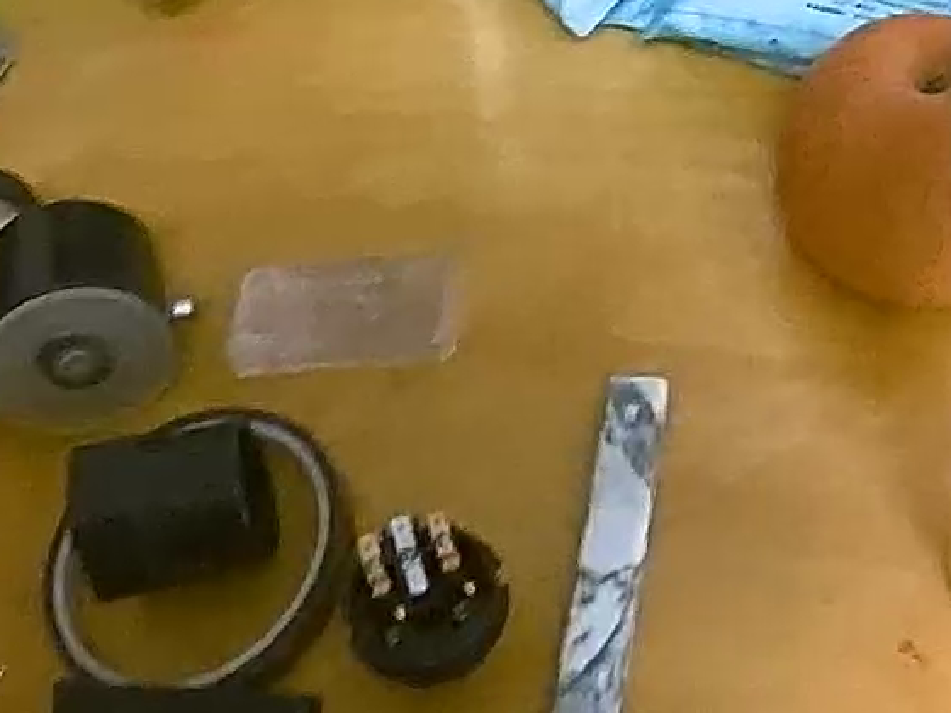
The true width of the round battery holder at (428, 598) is 0.042 meters.
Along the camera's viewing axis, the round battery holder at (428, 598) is 0.301 meters out.
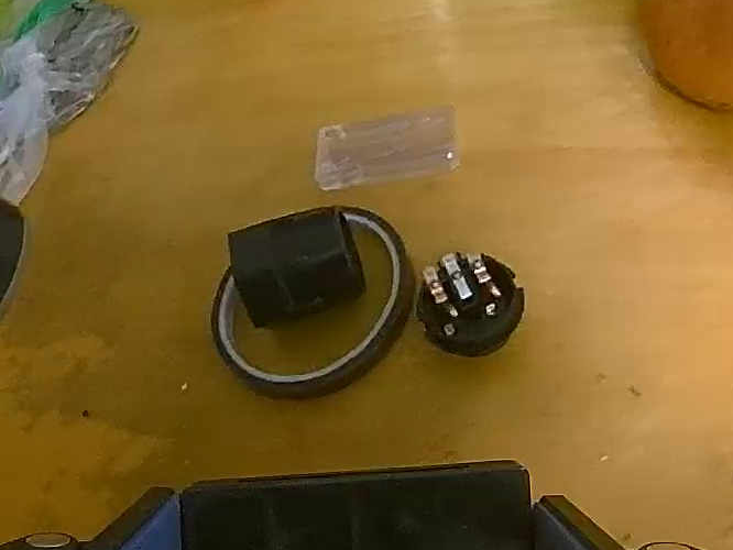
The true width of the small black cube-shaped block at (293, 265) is 0.049 meters.
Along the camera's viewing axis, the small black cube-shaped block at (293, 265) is 0.321 meters out.
